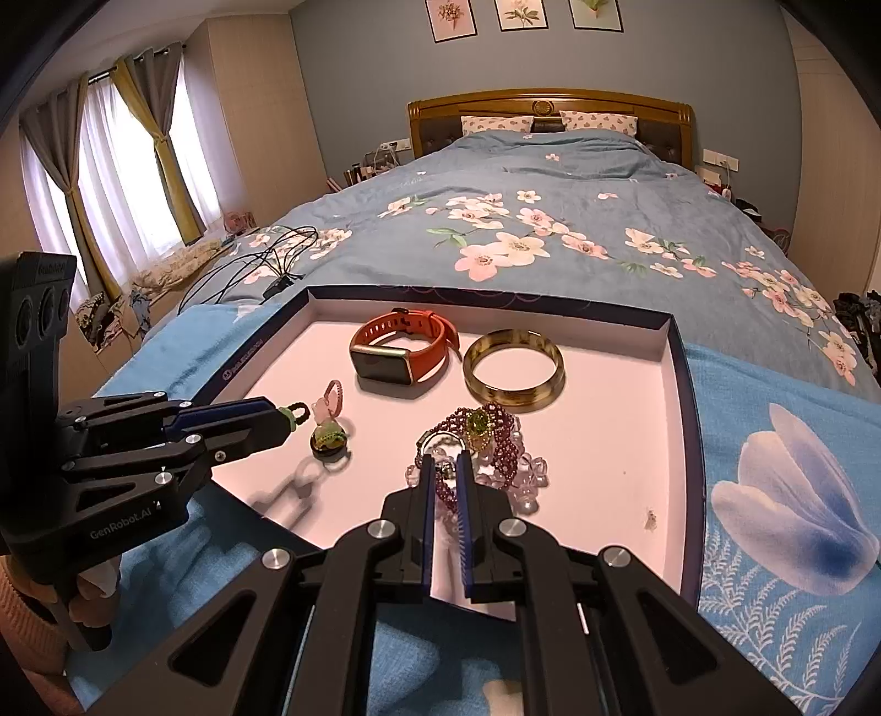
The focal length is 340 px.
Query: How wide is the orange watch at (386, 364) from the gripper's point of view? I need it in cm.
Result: about 7 centimetres
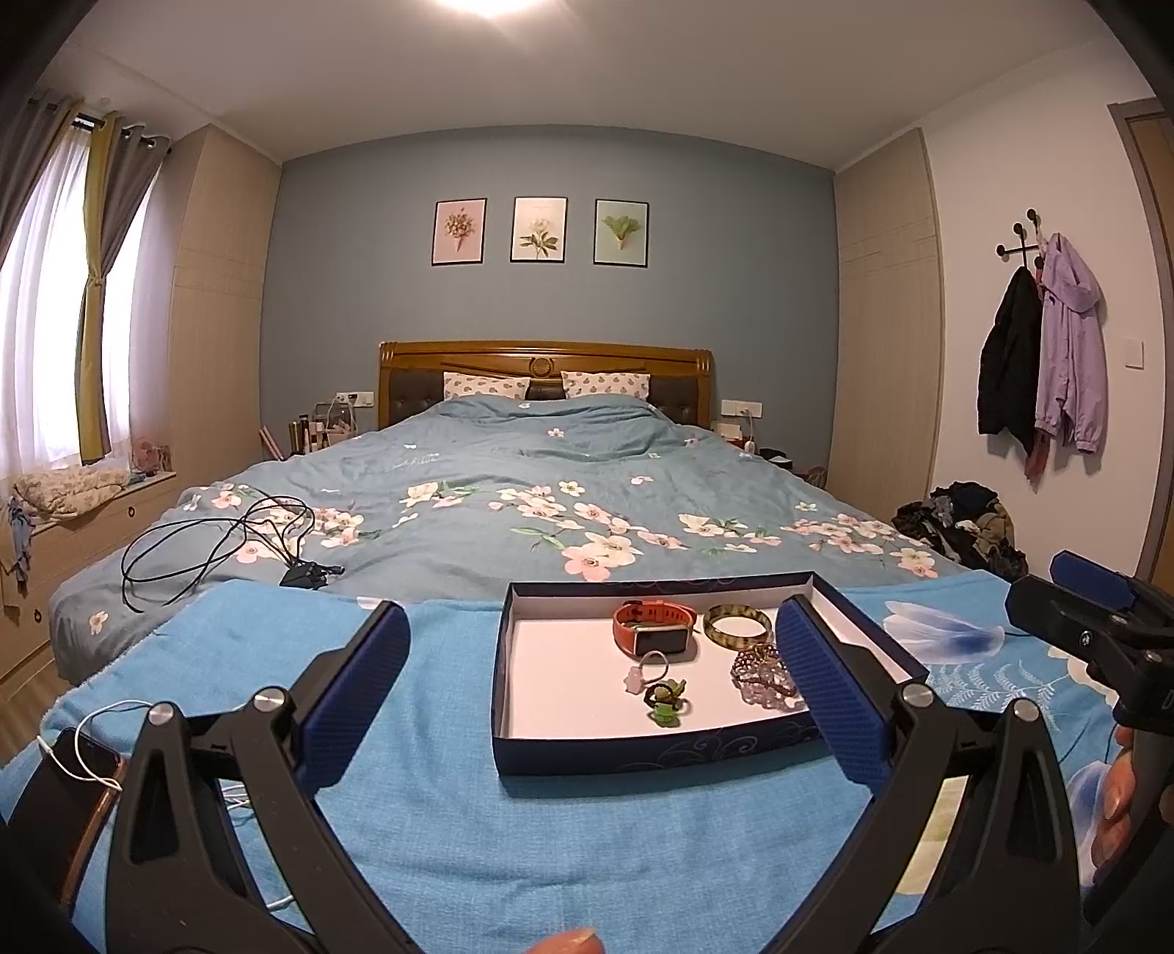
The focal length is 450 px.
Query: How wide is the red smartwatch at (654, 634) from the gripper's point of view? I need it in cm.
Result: about 6 centimetres
